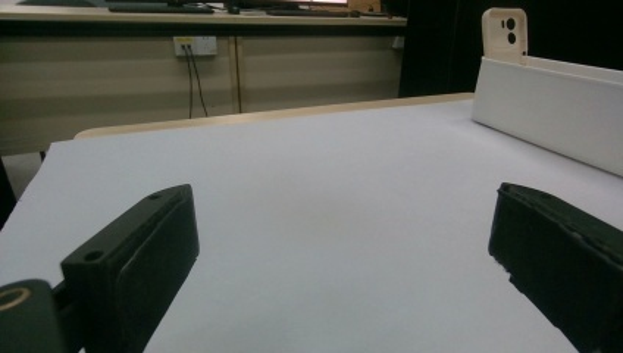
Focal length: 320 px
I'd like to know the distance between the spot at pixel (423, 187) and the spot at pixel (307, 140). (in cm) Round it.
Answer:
15 centimetres.
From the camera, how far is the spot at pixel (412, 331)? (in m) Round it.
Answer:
0.18 metres.
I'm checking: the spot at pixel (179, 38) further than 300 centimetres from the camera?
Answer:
Nope.
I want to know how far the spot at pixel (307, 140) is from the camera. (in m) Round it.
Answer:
0.40 metres.
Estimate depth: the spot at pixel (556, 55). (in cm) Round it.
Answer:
102 centimetres.
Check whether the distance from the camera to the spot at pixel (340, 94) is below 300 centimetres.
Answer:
Yep.
